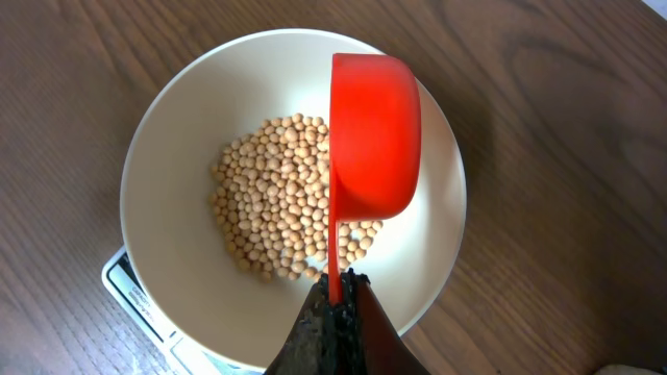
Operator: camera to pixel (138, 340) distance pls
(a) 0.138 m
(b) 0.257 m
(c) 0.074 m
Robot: b
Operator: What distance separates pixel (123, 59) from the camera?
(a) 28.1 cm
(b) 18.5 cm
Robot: a
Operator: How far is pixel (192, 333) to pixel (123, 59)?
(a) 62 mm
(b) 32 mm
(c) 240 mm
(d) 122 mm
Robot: c
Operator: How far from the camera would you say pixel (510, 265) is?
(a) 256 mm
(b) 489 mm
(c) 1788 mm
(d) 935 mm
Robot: a
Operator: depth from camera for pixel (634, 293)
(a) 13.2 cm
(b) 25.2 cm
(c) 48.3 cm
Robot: b
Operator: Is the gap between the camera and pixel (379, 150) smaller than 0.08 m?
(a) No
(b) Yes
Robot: a
